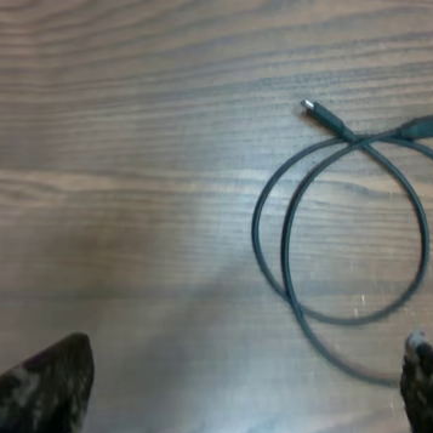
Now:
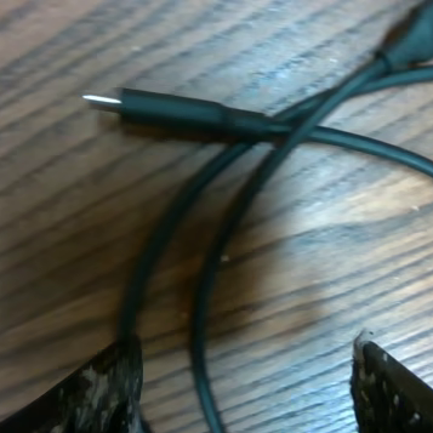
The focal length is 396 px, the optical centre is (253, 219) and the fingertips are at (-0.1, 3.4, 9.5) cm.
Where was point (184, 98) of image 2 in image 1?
[334, 115]
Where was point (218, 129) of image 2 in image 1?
[335, 130]
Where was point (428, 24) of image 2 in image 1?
[418, 127]
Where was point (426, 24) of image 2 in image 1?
[417, 126]
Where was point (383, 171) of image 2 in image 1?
[383, 173]
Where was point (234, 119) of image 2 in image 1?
[344, 130]
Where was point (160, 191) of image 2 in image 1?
[303, 143]
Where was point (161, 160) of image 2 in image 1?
[308, 133]
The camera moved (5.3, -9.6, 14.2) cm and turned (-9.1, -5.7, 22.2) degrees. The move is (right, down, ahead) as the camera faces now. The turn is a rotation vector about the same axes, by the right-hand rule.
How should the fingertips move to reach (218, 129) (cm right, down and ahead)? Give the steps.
Same point in image 1: (335, 130)
Lens distortion: small
Corrected for the turn = (335, 130) rotated by (9.1, 5.7, -22.2) degrees = (326, 25)
Parallax in x = 326 − 218 = 108 px
Pixels from centre = 326 − 253 = 73 px
Depth = (focal length × move right − pixels from centre × move ahead) / parallax = (396 × 5.3 − 73 × 14.2) / 108 = (2098.8 − 1036.6) / 108 = 1062.2 / 108 = 9.8 cm
Right of the camera = (x − centre x) × depth / focal length = (218 − 253) × 9.8 / 396 = -0.9 cm
Down from the camera = (y − centre y) × depth / focal length = (129 − 219) × 9.8 / 396 = -2.2 cm
Offset = (right, down, depth) − fingertips = (-0.9, -2.2, 9.8) − (-0.1, 3.4, 9.5) = (-0.8, -5.6, 0.3) cm
Would closing now pinch that exact spot? no
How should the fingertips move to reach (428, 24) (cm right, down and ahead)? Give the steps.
Same point in image 1: (418, 127)
Lens distortion: small
Corrected for the turn = (418, 127) rotated by (9.1, 5.7, -22.2) degrees = (412, -18)
Parallax in y = -18 − 24 = -42 px
Pixels from centre = -18 − 219 = -237 px
Depth = (focal length × move down − pixels from centre × move ahead) / parallax = (396 × (-9.6) − (-237) × 14.2) / (-42) = (-3801.6 − (-3365.4)) / (-42) = -436.2 / (-42) = 10.4 cm
Right of the camera = (x − centre x) × depth / focal length = (428 − 253) × 10.4 / 396 = 4.6 cm
Down from the camera = (y − centre y) × depth / focal length = (24 − 219) × 10.4 / 396 = -5.1 cm
Offset = (right, down, depth) − fingertips = (4.6, -5.1, 10.4) − (-0.1, 3.4, 9.5) = (4.7, -8.5, 0.9) cm
Would closing now pinch that exact spot? no
